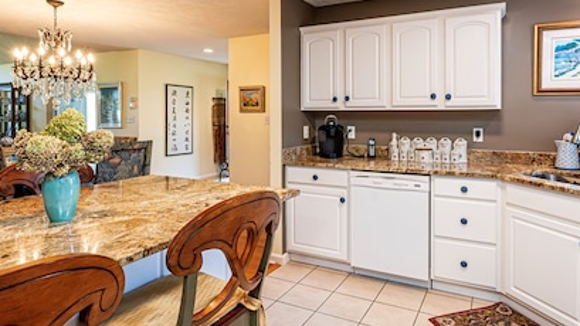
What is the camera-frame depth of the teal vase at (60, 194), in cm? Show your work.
Opposite edges: (60, 176), (60, 224)
Real size across the line of sight ≈ 16.8 cm
Apparent size = 224 − 176 = 48 px
Focal length ≈ 380 px
Depth = focal length × real size / apparent size = 380 × 16.8 / 48 = 133.0 cm
